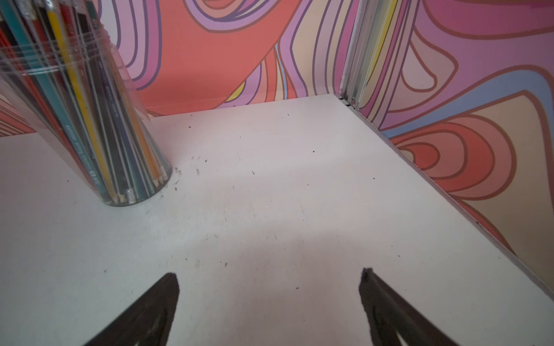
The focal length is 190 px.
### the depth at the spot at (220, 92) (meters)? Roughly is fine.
Maybe 0.40 meters.

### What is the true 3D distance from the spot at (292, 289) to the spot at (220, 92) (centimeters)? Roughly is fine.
roughly 36 centimeters

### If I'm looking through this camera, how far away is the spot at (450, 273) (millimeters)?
Roughly 166 millimeters.

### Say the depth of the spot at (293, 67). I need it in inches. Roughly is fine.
It's roughly 16 inches from the lens.

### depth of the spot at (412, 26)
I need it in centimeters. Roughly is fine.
Close to 29 centimeters.

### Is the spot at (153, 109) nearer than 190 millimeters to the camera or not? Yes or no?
No

